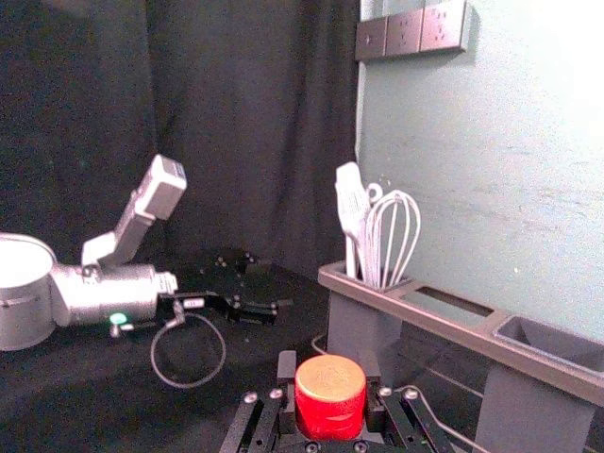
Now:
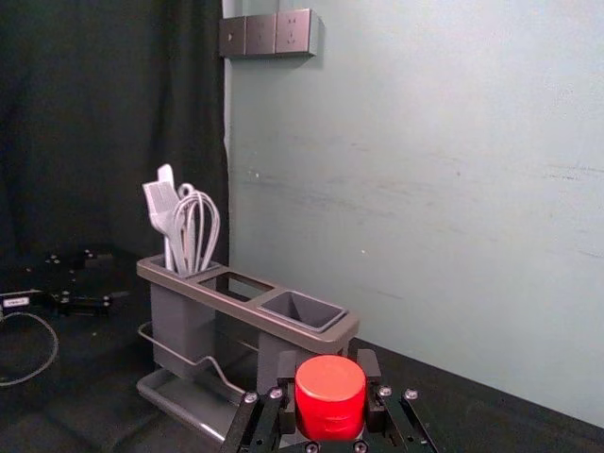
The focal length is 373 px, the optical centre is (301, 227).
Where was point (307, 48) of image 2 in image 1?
[458, 43]
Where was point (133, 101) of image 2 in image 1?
[271, 109]
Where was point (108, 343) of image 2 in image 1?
[262, 351]
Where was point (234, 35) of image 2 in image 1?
[373, 37]
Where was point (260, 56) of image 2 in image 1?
[400, 56]
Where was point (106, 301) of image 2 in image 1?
[273, 309]
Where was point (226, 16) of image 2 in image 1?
[363, 18]
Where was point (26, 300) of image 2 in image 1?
[202, 302]
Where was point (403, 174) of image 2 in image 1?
[578, 181]
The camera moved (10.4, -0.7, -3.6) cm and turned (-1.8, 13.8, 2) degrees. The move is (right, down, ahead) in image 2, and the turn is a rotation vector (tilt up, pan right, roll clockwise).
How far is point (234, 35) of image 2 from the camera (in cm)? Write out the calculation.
In image 1: (373, 37)
Lens distortion: small
Corrected for the turn = (373, 37) rotated by (1.8, -13.8, -2) degrees = (276, 24)
Parallax in x = 276 - 234 = 42 px
Pixels from centre = 276 - 301 = -25 px
Depth = (focal length · move right - pixels from centre · move ahead) / parallax = (373 · 10.4 - (-25) · (-3.6)) / 42 = (3879.2 - 90) / 42 = 3789.2 / 42 = 90.2 cm
